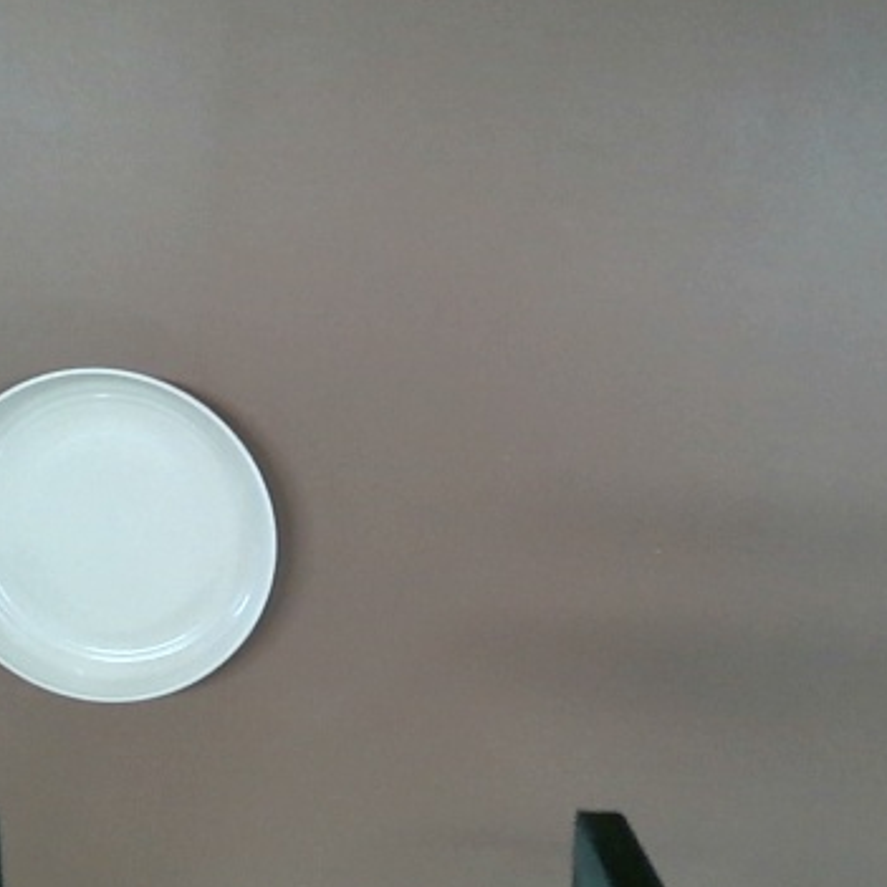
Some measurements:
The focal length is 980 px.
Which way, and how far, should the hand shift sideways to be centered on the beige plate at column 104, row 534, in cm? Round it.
Left 14 cm
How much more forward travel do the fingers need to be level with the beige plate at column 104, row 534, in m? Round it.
About 0.42 m
